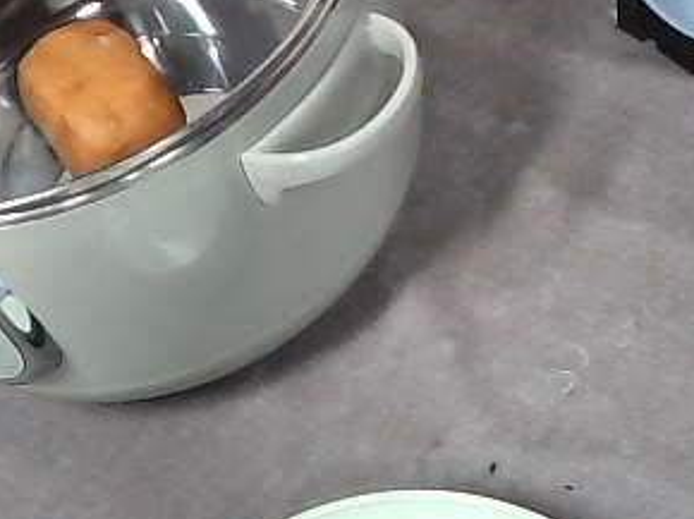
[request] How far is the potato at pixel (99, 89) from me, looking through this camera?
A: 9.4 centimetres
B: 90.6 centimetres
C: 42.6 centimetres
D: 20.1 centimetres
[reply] C
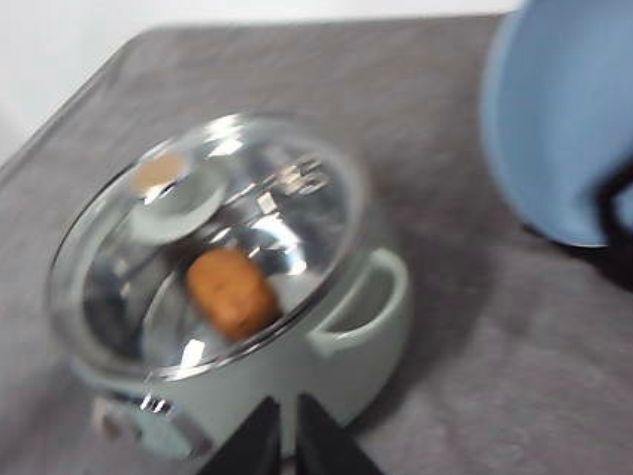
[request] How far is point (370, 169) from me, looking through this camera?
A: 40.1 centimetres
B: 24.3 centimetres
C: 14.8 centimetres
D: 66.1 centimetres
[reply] D
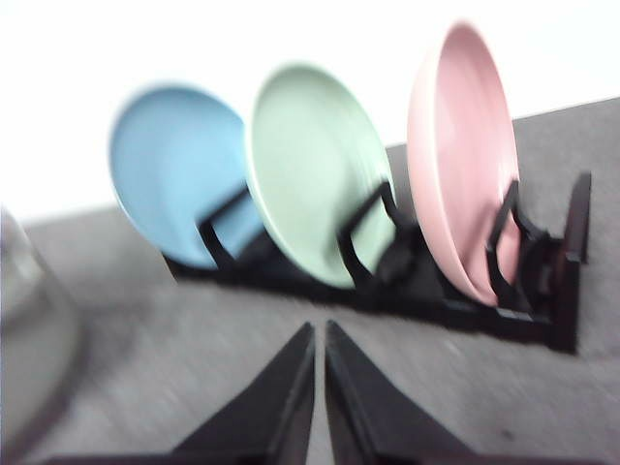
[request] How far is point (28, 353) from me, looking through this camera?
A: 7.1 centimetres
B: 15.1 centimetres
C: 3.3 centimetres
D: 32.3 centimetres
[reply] D
